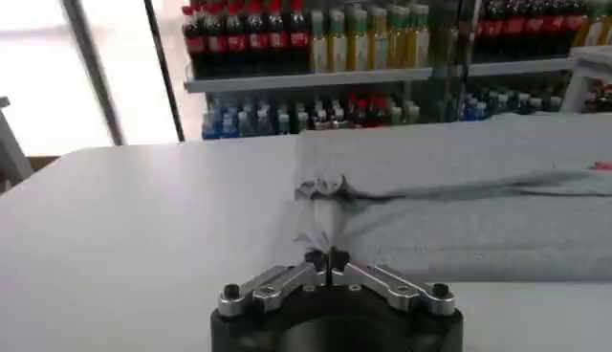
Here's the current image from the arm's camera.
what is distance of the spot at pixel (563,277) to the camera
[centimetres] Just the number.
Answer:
20.6
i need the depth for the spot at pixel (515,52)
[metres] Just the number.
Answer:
1.150
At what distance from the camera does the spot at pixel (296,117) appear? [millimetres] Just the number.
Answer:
1259
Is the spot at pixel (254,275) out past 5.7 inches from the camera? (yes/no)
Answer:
yes
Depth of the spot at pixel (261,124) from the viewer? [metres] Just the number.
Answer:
1.199
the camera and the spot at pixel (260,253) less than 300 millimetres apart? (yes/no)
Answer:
yes
